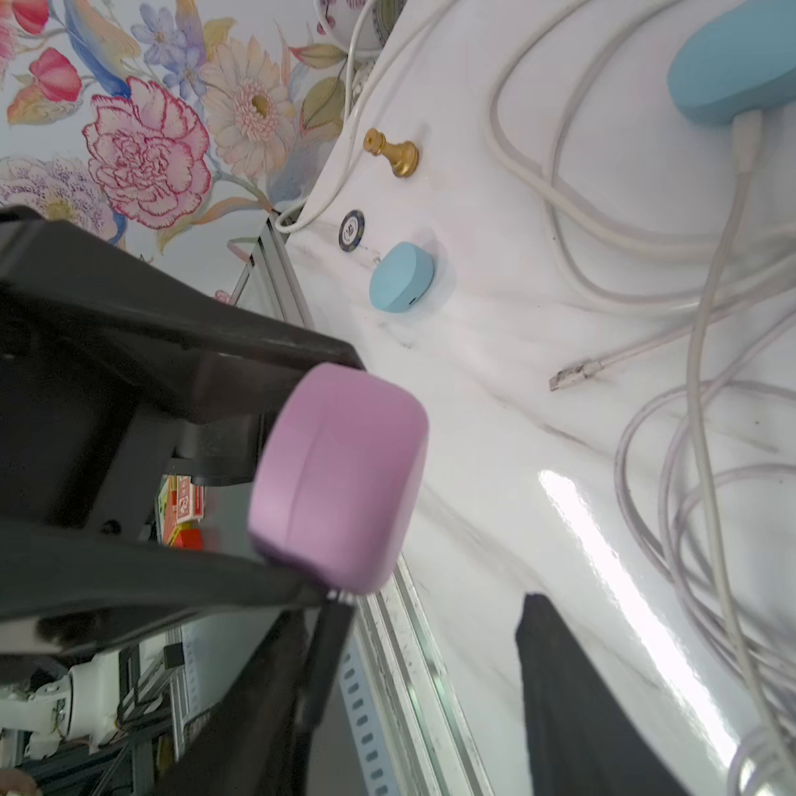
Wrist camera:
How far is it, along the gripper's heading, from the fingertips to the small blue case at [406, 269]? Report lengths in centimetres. 28.5
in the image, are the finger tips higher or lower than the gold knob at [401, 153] lower
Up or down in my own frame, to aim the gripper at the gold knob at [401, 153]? up
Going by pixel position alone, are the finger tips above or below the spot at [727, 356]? below
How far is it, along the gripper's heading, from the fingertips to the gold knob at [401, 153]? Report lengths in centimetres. 36.2
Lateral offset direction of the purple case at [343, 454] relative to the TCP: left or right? left
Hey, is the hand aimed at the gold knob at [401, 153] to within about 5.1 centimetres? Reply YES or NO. NO
